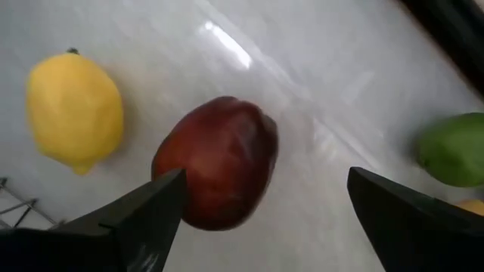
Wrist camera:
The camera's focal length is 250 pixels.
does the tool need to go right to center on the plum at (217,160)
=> nope
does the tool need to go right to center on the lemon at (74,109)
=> nope
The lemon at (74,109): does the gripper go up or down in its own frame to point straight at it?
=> up
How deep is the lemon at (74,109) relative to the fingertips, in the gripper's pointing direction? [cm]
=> 2.9 centimeters
